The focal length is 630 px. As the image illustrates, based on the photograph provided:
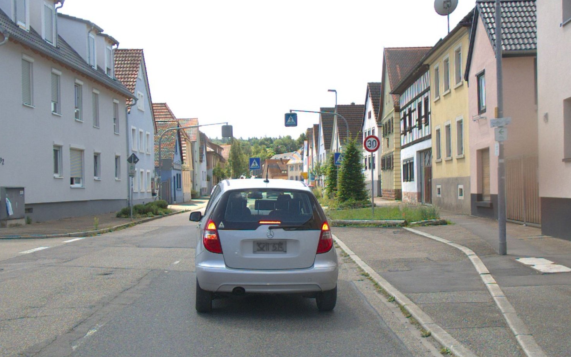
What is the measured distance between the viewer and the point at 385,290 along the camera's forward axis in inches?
368

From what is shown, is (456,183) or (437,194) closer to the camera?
(456,183)

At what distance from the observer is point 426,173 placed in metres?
35.0

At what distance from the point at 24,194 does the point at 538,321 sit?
2062cm

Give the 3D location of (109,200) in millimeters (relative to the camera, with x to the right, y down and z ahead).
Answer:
(-9565, 1113, 33849)

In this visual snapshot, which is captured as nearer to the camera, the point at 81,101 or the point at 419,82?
the point at 81,101

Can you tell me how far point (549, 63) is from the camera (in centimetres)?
1476

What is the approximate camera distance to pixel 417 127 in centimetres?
3605

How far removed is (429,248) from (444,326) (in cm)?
752

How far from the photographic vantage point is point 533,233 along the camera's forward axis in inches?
604

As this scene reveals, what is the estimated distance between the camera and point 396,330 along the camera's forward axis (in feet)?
22.2

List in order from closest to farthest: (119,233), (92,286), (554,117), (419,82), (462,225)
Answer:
(92,286) < (554,117) < (462,225) < (119,233) < (419,82)

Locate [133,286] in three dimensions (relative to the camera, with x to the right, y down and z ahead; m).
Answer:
(-2.32, 1.56, 9.47)

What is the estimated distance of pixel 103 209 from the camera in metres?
32.8

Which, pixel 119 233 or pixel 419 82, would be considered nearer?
pixel 119 233

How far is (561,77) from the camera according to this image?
14.0 metres

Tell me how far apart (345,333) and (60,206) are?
23.0m

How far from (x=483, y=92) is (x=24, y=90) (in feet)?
56.6

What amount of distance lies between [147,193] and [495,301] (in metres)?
37.2

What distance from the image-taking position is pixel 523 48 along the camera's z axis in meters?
20.1

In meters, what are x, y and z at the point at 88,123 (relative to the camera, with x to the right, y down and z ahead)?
(-9.70, -2.56, 30.68)

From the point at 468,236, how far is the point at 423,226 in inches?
163

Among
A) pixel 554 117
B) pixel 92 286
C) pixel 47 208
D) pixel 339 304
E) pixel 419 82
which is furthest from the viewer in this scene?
pixel 419 82
